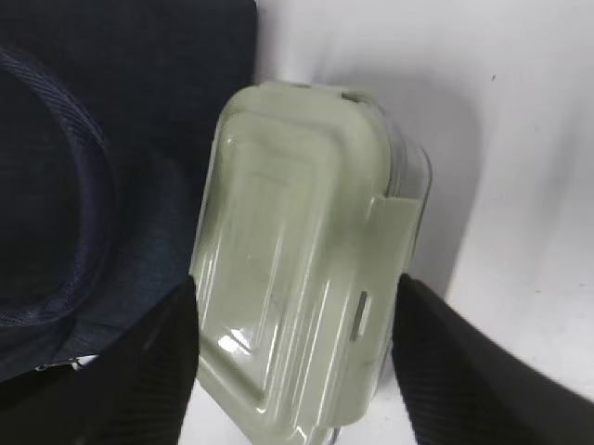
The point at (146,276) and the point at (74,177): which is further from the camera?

the point at (146,276)

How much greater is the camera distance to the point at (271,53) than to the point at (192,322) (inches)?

6.8 inches

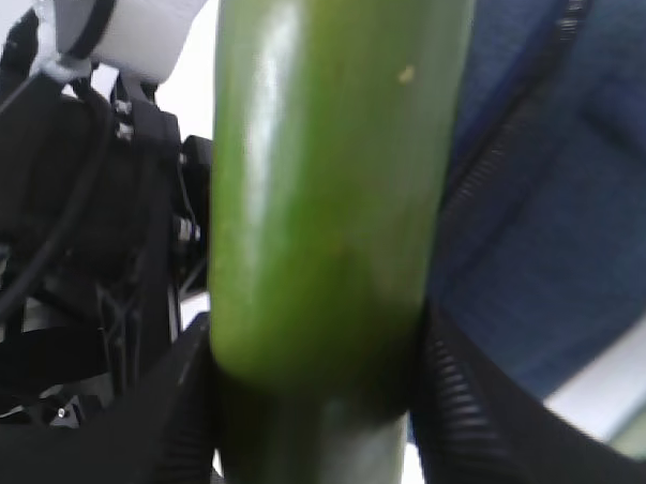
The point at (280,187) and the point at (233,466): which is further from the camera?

the point at (233,466)

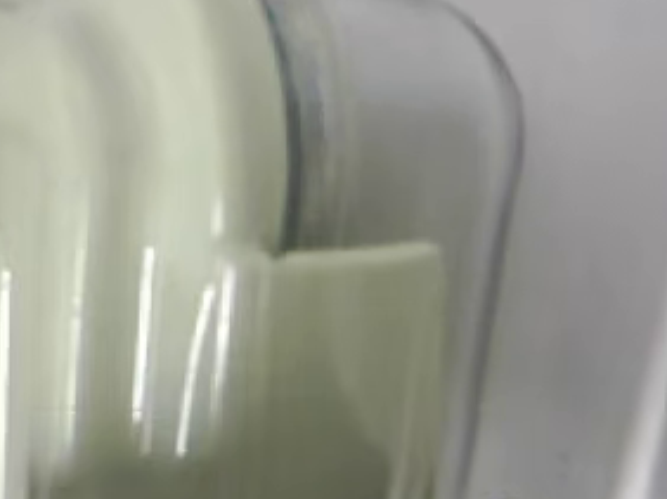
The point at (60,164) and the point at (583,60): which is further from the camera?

the point at (583,60)

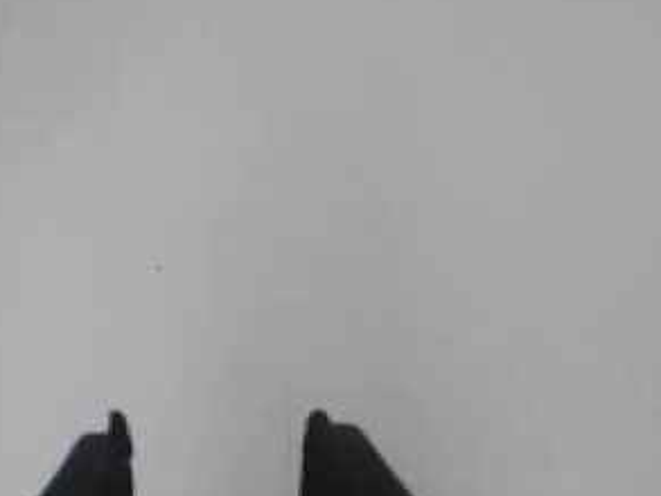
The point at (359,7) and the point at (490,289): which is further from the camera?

the point at (359,7)

